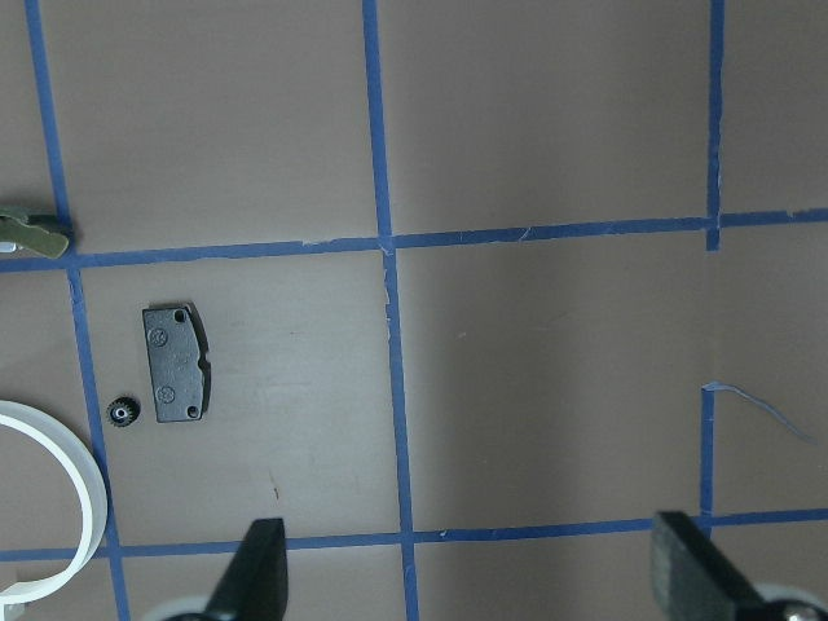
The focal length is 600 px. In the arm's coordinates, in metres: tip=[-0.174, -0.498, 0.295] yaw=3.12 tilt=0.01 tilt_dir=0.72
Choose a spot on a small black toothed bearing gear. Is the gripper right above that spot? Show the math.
Small black toothed bearing gear: at (122, 413)
Where the gripper would land: (438, 341)
Offset right in the picture ≈ -0.247 m
Offset up in the picture ≈ -0.050 m
Picture right, in the arm's axes = (cos(yaw), sin(yaw)) = (cos(3.12), sin(3.12)) = (-1.000, 0.022)
Picture up, in the arm's axes = (-sin(yaw), cos(yaw)) = (-0.022, -1.000)
Move = offset right · picture right + offset up · picture up = -0.247 · (-1.000, 0.022) + (-0.050) · (-0.022, -1.000) = (0.248, 0.045) m
Target = tip + move = (-0.174, -0.498) + (0.248, 0.045) = (0.074, -0.453) m
Length of the move = √(0.248² + 0.045²) = 0.252 m
Lined up (within 0.02 m)? 0.252 ≥ 0.02, so no
